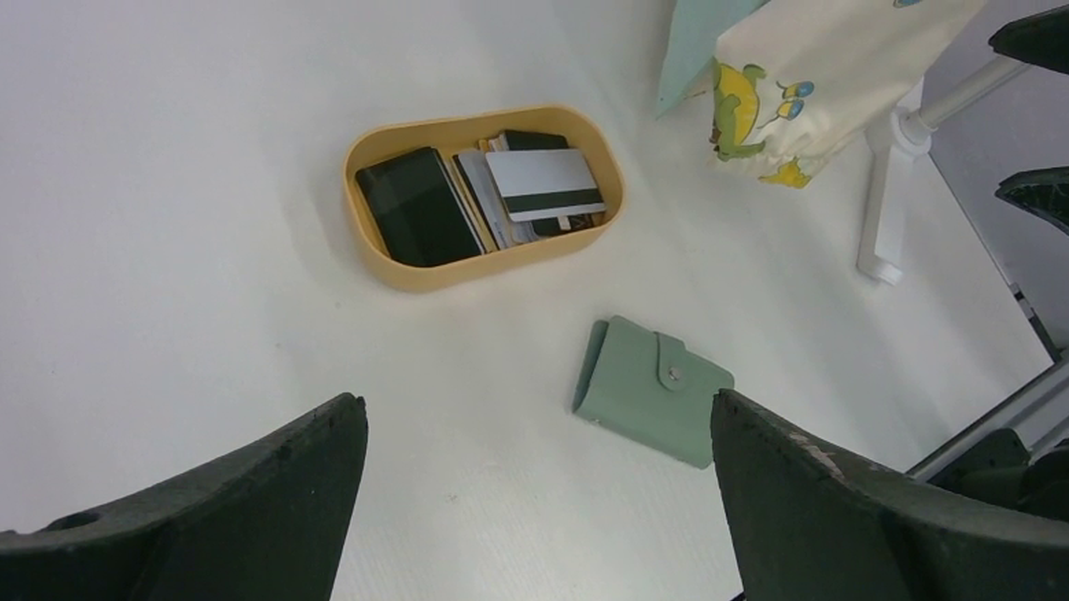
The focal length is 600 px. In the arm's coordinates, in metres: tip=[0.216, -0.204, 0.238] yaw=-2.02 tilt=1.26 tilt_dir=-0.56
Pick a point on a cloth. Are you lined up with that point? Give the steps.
Cloth: at (815, 67)
Where the gripper would land if lowered straight down: (417, 492)
Offset right in the image ≈ 0.162 m
Offset up in the image ≈ 0.196 m
Image right, in the arm's axes = (cos(yaw), sin(yaw)) = (cos(-2.02), sin(-2.02)) = (-0.434, -0.901)
Image up, in the arm's axes = (-sin(yaw), cos(yaw)) = (0.901, -0.434)
Move = offset right * image right + offset up * image up = 0.162 * (-0.434, -0.901) + 0.196 * (0.901, -0.434) = (0.106, -0.231) m
New position = tip + move = (0.216, -0.204) + (0.106, -0.231) = (0.322, -0.435) m
Length of the move = sqrt(0.106^2 + (-0.231)^2) = 0.254 m
Lined up (within 0.02 m)? 0.254 >= 0.02, so no
